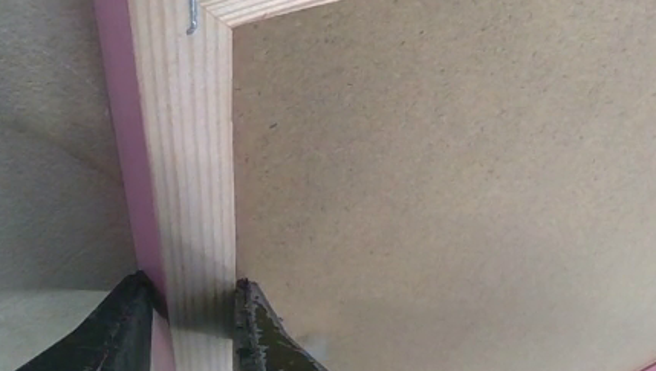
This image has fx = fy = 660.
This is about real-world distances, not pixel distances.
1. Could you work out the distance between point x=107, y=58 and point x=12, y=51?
Between point x=107, y=58 and point x=12, y=51, the distance is 1.5 cm.
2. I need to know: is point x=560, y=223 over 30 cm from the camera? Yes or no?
No.
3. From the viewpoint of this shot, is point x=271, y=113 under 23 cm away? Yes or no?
Yes.
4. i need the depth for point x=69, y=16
Point x=69, y=16 appears at a camera distance of 9.7 cm.
